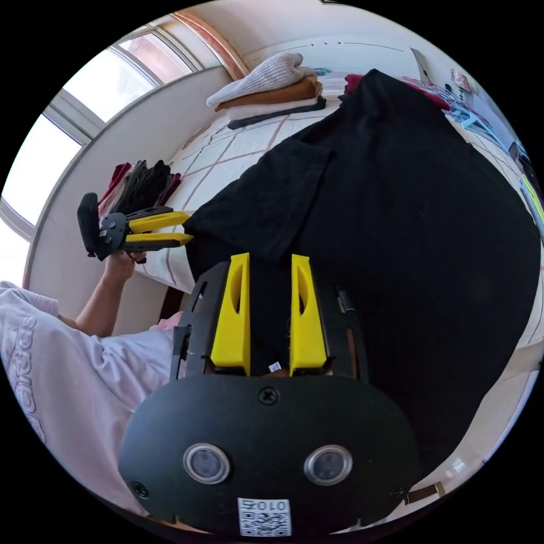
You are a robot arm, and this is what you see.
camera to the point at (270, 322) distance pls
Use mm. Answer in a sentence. The camera sees the point at (270, 322) at a depth of 200 mm.
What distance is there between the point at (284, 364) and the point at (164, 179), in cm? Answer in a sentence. The estimated distance from the point at (164, 179) to the point at (284, 364) is 62.3 cm.
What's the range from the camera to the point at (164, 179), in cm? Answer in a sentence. The point at (164, 179) lies at roughly 40.5 cm from the camera.
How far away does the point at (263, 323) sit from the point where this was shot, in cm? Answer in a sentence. The point at (263, 323) has a depth from the camera of 20.4 cm.
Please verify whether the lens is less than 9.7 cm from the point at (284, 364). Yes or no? No.
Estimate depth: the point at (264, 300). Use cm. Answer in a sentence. Measured from the camera, the point at (264, 300) is 20.6 cm away.
